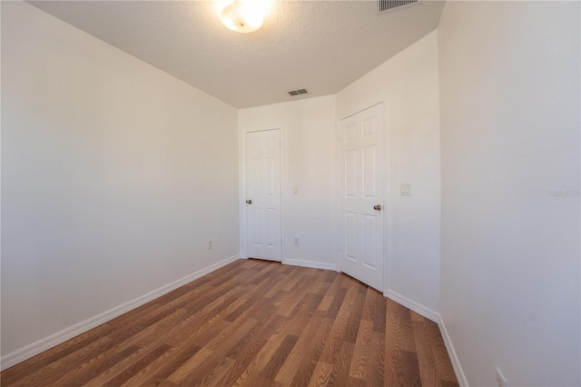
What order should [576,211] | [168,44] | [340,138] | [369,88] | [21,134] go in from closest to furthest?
[576,211] < [21,134] < [168,44] < [369,88] < [340,138]

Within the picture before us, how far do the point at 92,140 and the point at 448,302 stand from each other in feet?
10.1

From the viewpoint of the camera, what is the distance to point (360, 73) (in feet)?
8.29

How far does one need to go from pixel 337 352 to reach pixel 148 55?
305 centimetres

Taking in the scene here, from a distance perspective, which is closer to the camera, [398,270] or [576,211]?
[576,211]

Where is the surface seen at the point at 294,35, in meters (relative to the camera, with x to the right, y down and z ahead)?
(0.04, -1.36, 1.91)

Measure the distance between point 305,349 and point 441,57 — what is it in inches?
95.2

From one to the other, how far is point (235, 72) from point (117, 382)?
2.78 meters

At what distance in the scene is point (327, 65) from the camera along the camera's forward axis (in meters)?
2.38

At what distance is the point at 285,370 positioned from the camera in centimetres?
138

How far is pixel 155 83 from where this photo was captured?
2.36 metres

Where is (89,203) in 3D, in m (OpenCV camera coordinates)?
(-1.67, 0.08, 1.83)

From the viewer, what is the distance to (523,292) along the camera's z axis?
2.47 feet

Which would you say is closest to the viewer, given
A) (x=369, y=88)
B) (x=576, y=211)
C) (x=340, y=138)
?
(x=576, y=211)

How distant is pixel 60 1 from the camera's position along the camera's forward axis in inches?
60.1

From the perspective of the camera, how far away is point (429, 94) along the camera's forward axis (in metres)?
1.87

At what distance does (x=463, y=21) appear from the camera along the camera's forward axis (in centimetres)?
127

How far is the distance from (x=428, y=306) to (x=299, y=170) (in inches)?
86.1

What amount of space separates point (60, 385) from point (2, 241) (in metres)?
0.97

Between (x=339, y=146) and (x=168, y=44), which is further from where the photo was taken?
(x=339, y=146)

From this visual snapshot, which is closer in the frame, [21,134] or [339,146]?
[21,134]

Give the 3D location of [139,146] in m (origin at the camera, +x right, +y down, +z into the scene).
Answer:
(-1.51, -0.47, 2.20)

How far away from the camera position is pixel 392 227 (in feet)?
7.41
